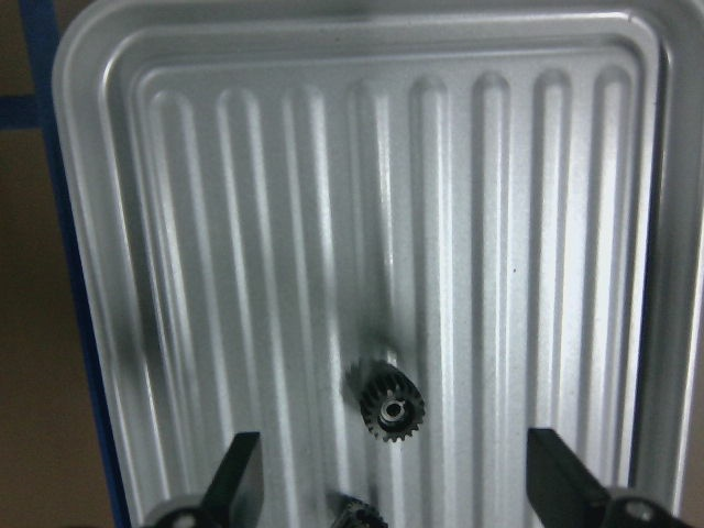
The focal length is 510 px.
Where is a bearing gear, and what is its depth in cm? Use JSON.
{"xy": [392, 404], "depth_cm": 17.7}
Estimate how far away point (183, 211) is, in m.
0.164
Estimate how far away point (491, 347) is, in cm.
18.4
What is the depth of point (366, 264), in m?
0.173
